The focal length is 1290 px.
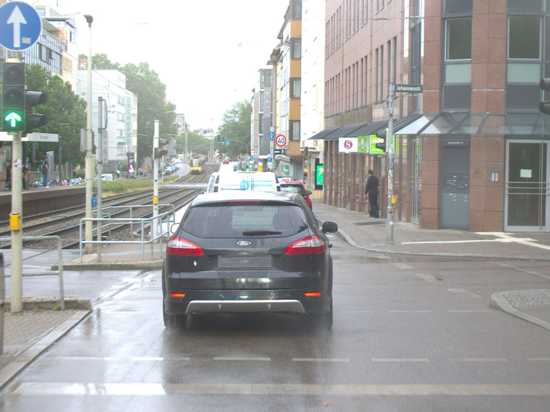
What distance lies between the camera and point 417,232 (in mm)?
34237

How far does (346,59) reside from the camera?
66079mm

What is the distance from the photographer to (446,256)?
1057 inches

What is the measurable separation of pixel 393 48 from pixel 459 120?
11562 mm

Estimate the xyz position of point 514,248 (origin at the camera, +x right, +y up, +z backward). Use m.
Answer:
(5.19, -0.92, -28.05)

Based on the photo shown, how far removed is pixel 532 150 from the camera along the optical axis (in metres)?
39.8

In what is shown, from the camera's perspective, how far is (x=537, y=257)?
25.5 m

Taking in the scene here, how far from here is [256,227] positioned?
12.7m

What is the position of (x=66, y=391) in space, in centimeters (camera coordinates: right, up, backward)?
(-158, -140, -975)

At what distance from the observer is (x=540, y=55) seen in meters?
43.2

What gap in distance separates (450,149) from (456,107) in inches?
46.0

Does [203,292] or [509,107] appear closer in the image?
[203,292]

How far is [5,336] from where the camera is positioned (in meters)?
13.3

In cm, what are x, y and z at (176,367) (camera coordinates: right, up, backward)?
(-96, -157, -1267)

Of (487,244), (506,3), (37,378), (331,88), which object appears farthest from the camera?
(331,88)

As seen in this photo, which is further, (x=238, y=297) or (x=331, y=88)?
(x=331, y=88)

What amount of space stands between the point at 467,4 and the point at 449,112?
2982 mm

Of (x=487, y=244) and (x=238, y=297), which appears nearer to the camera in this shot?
(x=238, y=297)

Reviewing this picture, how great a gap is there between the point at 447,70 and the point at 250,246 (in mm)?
23982

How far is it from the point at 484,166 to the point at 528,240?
4501 mm

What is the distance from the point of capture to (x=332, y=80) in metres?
77.1

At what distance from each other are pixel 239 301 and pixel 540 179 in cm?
2870

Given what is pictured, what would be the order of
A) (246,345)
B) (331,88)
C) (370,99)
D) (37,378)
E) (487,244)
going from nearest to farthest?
(37,378) → (246,345) → (487,244) → (370,99) → (331,88)
